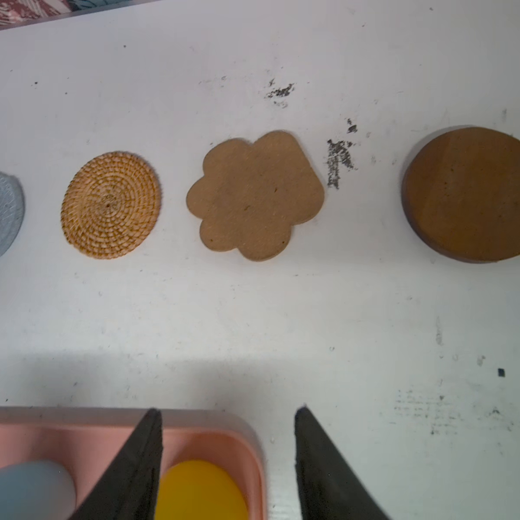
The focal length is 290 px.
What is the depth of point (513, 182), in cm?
23.8
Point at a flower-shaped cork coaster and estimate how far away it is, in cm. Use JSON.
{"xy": [259, 190], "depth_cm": 27.5}
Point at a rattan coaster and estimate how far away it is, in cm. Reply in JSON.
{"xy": [112, 197], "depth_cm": 29.9}
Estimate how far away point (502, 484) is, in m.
0.208
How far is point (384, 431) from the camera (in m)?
0.225
